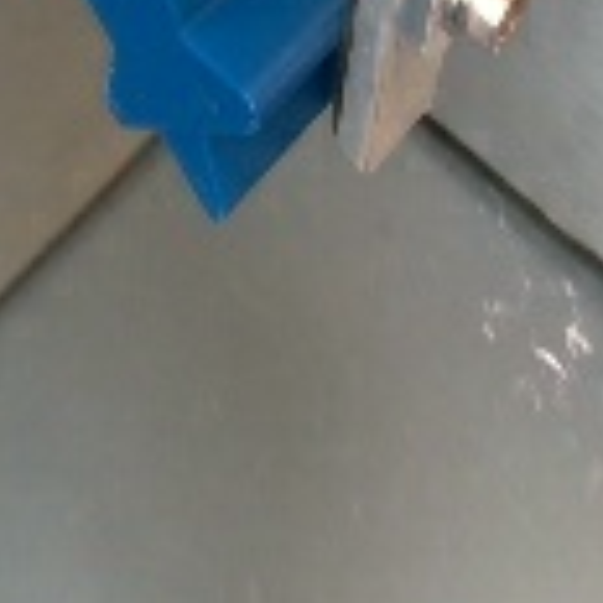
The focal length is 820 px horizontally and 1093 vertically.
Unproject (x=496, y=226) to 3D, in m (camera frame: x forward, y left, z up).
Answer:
(0.366, -0.085, 0.026)

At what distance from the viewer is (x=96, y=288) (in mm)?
332

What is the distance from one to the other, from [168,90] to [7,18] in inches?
8.23

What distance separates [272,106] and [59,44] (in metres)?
0.231

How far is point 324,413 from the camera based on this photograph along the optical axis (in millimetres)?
322

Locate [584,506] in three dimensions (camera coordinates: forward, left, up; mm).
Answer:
(319, -104, -56)

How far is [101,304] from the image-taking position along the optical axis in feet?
1.079

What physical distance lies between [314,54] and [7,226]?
8.97 inches

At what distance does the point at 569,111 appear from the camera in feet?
1.153

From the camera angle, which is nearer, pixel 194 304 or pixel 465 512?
pixel 465 512

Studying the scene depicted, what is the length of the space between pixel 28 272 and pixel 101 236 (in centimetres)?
3.2

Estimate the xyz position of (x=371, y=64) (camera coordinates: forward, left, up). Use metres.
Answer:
(0.114, -0.010, 0.025)

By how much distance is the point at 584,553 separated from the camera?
0.312 meters

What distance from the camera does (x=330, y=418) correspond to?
32.1 cm

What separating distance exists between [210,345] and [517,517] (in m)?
0.124

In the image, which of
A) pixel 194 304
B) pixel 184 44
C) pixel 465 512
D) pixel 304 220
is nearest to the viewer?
pixel 184 44

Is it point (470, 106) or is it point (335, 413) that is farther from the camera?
point (470, 106)

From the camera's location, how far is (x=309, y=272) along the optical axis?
34.5 centimetres

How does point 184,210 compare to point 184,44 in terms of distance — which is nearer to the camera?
point 184,44

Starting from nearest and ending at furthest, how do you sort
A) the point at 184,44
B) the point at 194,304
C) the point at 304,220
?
1. the point at 184,44
2. the point at 194,304
3. the point at 304,220

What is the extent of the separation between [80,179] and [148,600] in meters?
0.131

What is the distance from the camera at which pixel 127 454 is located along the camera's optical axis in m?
0.306

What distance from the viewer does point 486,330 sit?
344 millimetres
